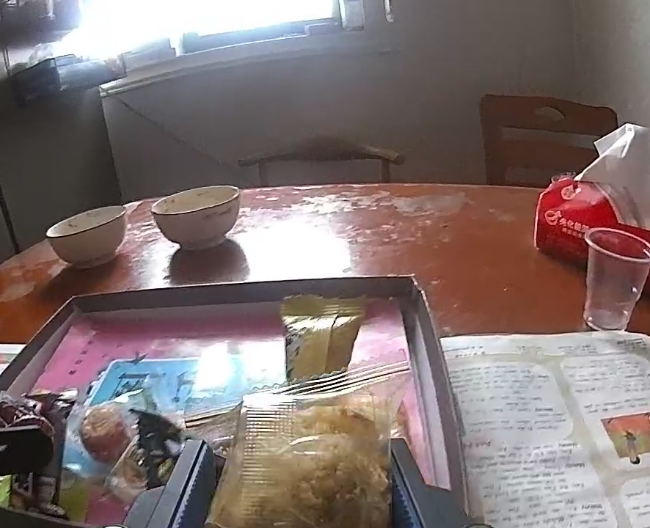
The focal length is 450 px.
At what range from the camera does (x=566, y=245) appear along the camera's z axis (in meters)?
0.44

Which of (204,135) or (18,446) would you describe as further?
(204,135)

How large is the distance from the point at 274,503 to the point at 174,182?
1.45 metres

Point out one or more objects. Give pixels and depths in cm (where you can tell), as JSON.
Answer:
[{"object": "plastic cup", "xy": [615, 276], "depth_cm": 30.5}, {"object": "tray", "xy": [425, 335]}, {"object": "red tissue pack", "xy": [574, 215], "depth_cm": 42.3}]

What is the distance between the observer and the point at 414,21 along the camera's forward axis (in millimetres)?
1188

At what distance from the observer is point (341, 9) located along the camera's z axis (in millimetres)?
1246

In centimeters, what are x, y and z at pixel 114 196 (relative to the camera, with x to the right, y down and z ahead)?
(-68.5, -24.3, 136.0)

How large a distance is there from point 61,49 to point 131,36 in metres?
0.41

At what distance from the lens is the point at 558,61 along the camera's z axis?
3.920 feet

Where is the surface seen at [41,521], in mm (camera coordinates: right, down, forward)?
(-134, 116, 154)

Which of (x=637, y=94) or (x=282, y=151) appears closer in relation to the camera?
(x=637, y=94)

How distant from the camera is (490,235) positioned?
0.53 m

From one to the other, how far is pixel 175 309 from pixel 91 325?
82 millimetres

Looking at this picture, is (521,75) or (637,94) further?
(521,75)

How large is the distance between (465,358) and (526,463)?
101mm

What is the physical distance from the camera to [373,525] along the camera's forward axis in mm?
85

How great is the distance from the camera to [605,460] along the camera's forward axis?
0.21 m

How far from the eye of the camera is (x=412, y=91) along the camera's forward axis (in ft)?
4.17
